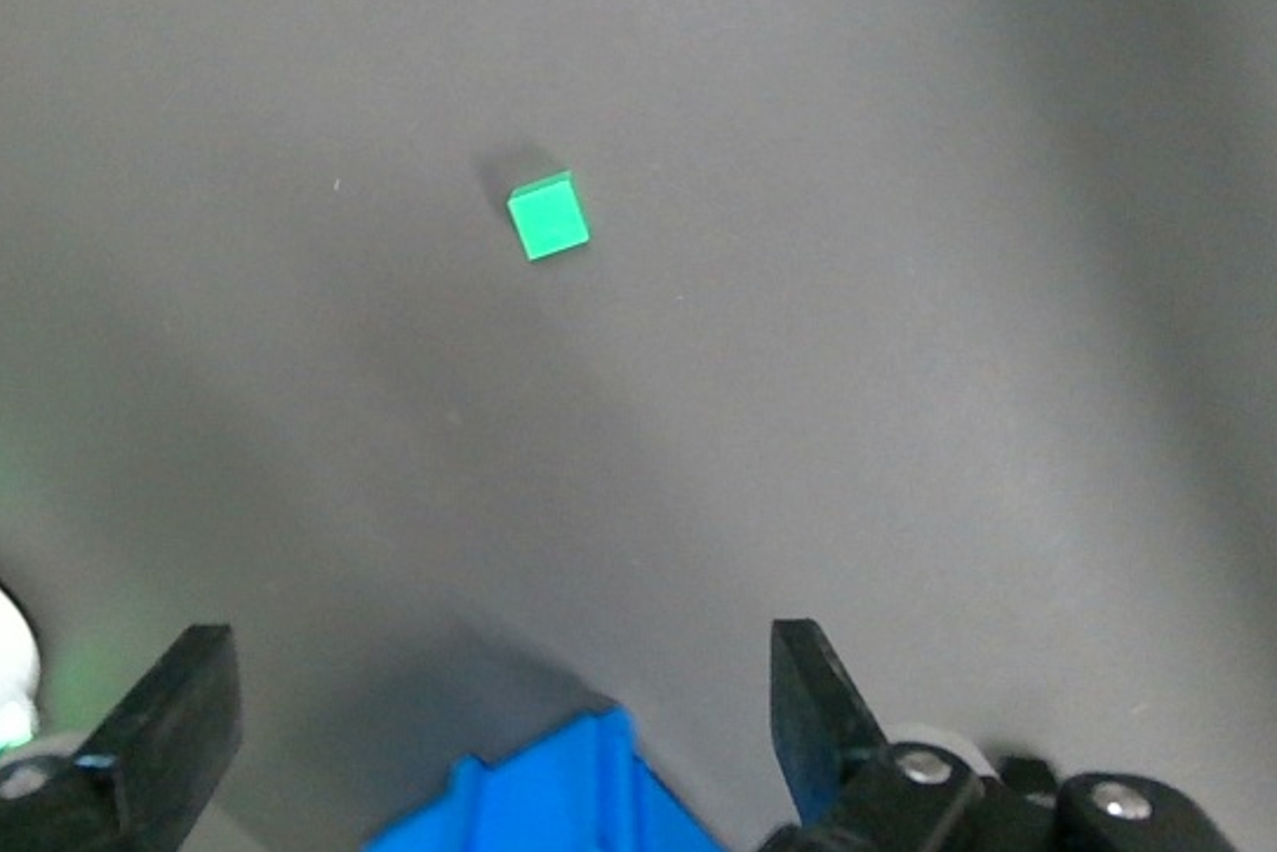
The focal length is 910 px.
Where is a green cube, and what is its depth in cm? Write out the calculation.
Location: (544, 208)
Opposite edges: (537, 182), (560, 251)
Size in pixels = sqrt((560 - 537)**2 + (251 - 182)**2) = 73 px
Real size ~ 4.1 cm
Distance = focal length * real size / size in pixels = 910 * 4.1 / 73 = 51.1 cm
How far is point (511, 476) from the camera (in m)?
0.594
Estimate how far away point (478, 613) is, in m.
0.629
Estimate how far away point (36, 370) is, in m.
0.581
